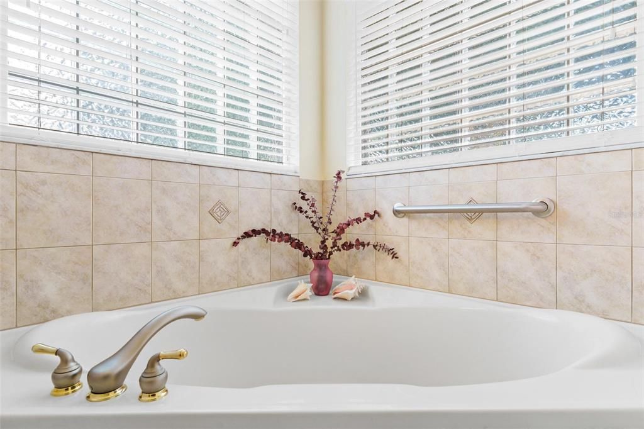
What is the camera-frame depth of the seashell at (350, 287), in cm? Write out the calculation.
Opposite edges: (332, 298), (361, 283)
Physical size across the line of sight ≈ 14.3 cm
Size in pixels = √((361 - 332)² + (298 - 283)²) = 33 px
Focal length ≈ 330 px
Depth = focal length × physical size / size in pixels = 330 × 14.3 / 33 = 143.0 cm
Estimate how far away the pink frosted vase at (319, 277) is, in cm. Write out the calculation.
Opposite edges: (321, 259), (321, 296)
Physical size across the line of sight ≈ 16.6 cm
Size in pixels = 296 - 259 = 37 px
Depth = focal length × physical size / size in pixels = 330 × 16.6 / 37 = 148.1 cm
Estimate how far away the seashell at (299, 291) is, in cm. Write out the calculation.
Opposite edges: (288, 295), (311, 295)
Physical size across the line of sight ≈ 10.1 cm
Size in pixels = 311 - 288 = 23 px
Depth = focal length × physical size / size in pixels = 330 × 10.1 / 23 = 144.9 cm
